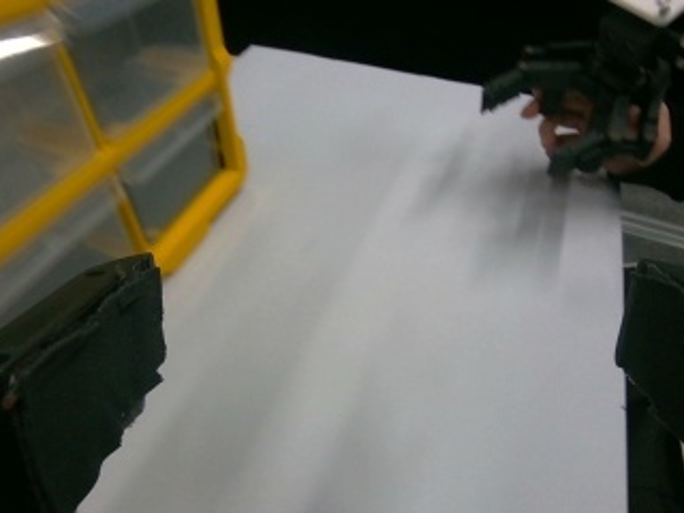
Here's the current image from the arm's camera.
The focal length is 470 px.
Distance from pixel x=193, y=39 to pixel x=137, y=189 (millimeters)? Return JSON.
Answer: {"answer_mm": 114}
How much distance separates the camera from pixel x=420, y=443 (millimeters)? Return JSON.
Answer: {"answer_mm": 284}
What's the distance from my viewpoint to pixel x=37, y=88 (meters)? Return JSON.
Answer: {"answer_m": 0.230}
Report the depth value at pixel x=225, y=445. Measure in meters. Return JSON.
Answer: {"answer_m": 0.280}
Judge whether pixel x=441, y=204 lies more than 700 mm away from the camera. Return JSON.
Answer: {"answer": false}
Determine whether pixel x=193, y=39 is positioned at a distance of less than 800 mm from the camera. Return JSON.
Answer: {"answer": true}
